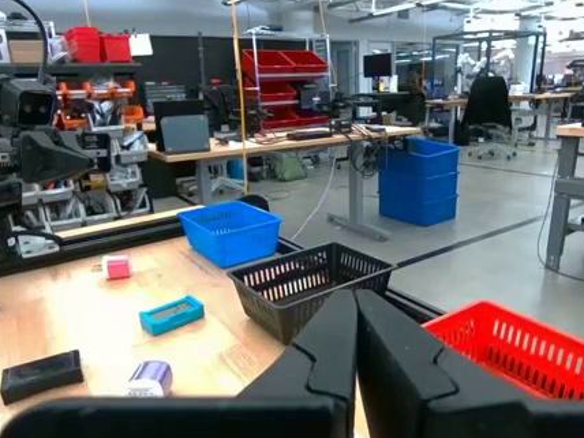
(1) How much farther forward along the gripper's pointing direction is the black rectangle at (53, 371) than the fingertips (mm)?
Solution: About 218 mm
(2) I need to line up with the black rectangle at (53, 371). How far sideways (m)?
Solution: Left: 0.233 m
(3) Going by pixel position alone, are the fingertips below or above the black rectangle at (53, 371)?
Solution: Above
